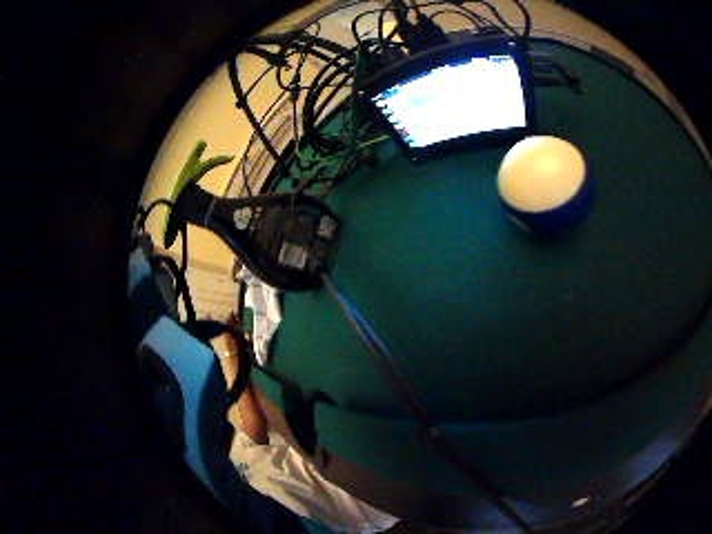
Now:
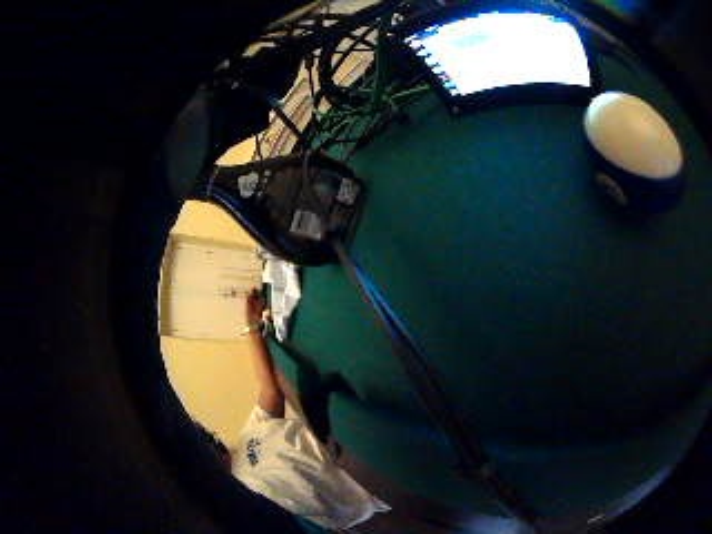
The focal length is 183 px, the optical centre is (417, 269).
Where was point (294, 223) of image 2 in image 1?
[282, 254]
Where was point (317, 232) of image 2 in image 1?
[300, 262]
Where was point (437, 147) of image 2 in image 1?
[401, 189]
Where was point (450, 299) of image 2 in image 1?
[413, 315]
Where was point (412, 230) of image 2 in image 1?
[382, 260]
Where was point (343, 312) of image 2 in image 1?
[324, 333]
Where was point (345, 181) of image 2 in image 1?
[324, 218]
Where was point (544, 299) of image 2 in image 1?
[485, 309]
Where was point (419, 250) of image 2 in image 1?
[387, 277]
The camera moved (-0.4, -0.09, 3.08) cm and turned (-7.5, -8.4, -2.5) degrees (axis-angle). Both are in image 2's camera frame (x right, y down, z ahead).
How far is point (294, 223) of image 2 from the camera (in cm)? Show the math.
In image 1: (282, 254)
Lens distortion: too large to triangulate
Depth ≈ 14.3 cm
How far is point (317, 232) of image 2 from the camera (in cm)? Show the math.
In image 1: (300, 262)
Lens distortion: too large to triangulate
Depth ≈ 15.9 cm
